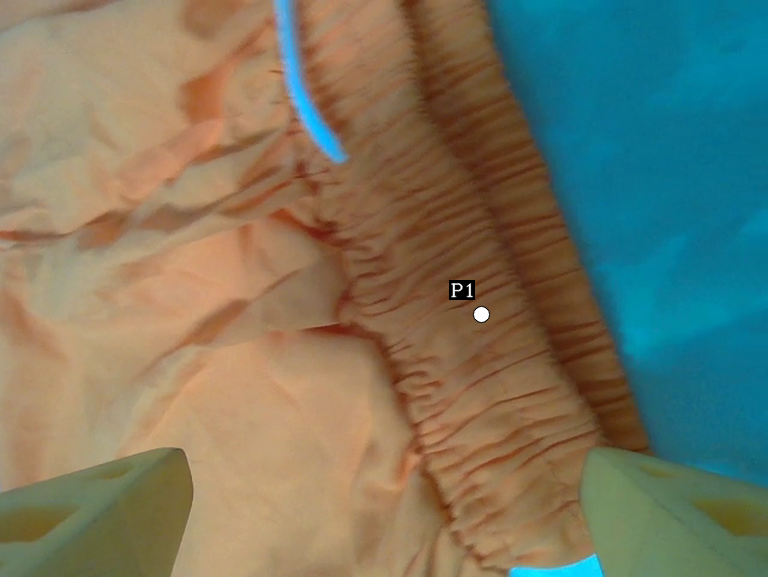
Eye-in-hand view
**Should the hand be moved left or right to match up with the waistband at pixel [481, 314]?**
right

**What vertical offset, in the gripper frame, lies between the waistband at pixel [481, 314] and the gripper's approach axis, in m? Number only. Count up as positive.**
+0.02

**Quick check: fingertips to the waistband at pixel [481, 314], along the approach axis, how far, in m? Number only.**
0.03

